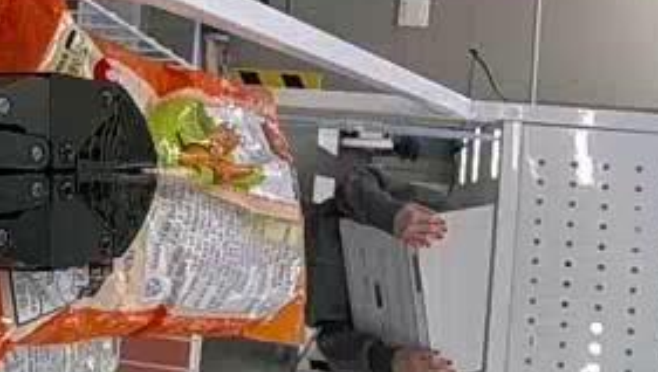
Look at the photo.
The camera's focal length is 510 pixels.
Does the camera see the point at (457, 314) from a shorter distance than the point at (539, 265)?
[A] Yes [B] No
B
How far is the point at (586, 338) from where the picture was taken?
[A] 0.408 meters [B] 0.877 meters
A
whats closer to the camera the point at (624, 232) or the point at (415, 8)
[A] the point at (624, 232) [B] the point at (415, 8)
A
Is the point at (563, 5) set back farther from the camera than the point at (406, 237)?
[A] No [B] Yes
B
